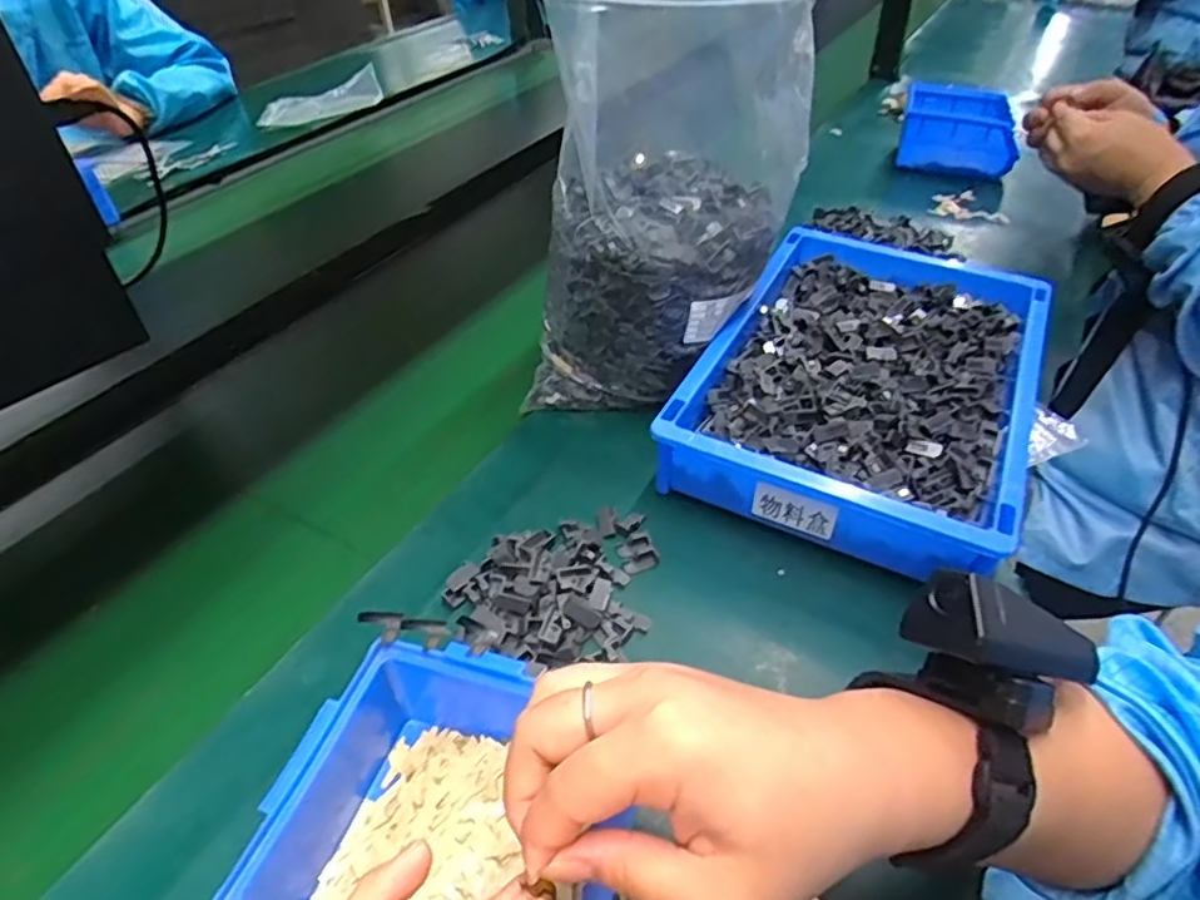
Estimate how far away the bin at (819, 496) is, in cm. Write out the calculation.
Opposite edges: (653, 420), (1025, 501)
Real size ≈ 28.0 cm
Size in pixels = sqrt((1025 - 653)^2 + (501 - 420)^2) = 381 px
Focal length ≈ 720 px
Distance = focal length * real size / size in pixels = 720 * 28.0 / 381 = 52.9 cm
